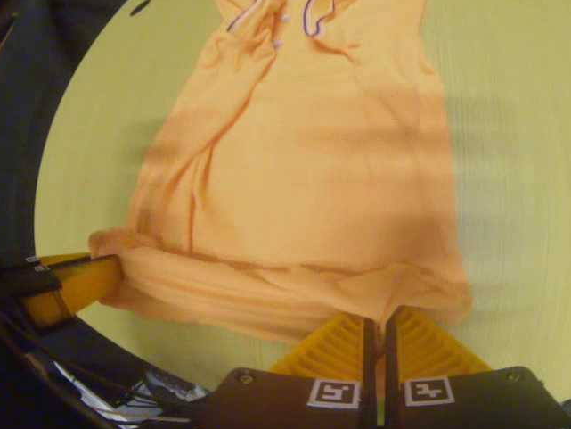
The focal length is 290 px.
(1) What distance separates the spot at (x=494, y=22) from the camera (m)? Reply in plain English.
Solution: From the lens, the spot at (x=494, y=22) is about 0.166m away.
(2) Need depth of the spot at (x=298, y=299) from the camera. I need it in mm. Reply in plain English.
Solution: The camera sees the spot at (x=298, y=299) at a depth of 197mm.
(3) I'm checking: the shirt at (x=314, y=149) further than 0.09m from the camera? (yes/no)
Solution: Yes.
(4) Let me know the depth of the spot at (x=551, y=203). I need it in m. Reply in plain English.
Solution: The range from the camera to the spot at (x=551, y=203) is 0.145m.
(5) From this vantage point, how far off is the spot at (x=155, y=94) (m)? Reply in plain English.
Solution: The spot at (x=155, y=94) has a depth from the camera of 0.305m.
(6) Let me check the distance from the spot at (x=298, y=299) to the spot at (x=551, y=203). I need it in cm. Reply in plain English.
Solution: The straight-line distance between the spot at (x=298, y=299) and the spot at (x=551, y=203) is 20.9cm.
